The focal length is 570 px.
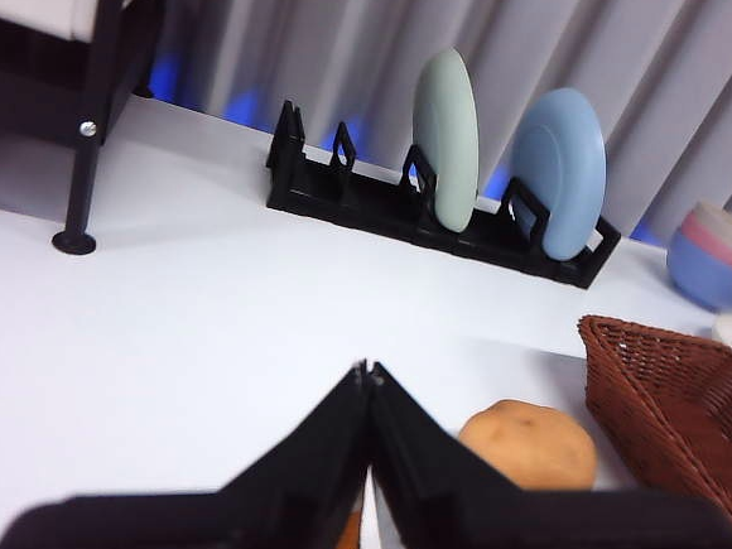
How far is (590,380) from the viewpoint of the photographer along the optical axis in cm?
46.2

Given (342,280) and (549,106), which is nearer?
(342,280)

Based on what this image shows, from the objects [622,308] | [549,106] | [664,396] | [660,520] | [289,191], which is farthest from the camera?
[622,308]

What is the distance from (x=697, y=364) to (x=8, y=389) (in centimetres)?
51.7

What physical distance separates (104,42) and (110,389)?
0.202 metres

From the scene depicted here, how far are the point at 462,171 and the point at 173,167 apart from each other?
0.290 metres

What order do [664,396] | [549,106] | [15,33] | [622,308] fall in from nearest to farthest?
[15,33] < [664,396] < [549,106] < [622,308]

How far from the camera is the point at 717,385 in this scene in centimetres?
50.7

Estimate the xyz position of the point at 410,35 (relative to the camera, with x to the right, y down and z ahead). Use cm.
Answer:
(5.8, -31.0, 74.2)

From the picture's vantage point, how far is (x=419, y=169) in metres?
0.641

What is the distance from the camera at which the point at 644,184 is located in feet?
3.072

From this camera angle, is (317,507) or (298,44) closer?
(317,507)

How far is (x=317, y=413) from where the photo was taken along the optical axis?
4.03 inches

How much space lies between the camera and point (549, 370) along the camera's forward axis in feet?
1.677

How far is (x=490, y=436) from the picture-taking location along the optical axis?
32.3 centimetres

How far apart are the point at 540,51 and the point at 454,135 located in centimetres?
31.8

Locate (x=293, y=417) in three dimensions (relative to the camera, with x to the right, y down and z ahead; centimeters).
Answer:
(-4.4, 8.7, 35.3)

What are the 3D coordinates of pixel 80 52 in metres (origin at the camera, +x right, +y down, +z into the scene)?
(-0.180, -0.140, 0.362)

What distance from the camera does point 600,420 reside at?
45.5 cm

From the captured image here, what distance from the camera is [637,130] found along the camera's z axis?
0.898 meters

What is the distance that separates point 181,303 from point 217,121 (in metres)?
0.391

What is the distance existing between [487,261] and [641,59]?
1.330ft

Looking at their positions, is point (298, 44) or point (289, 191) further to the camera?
point (298, 44)
